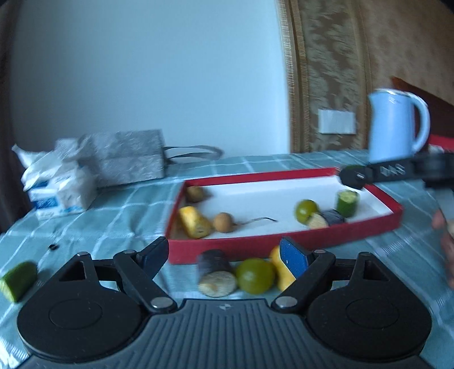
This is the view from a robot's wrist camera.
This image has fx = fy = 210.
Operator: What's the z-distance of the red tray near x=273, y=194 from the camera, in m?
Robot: 0.368
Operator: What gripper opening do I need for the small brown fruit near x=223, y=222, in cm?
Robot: 2.5
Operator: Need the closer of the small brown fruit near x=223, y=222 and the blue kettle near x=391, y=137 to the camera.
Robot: small brown fruit
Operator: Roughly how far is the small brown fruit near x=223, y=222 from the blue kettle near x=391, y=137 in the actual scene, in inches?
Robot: 21.4
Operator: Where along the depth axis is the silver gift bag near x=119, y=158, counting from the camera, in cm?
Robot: 45.3
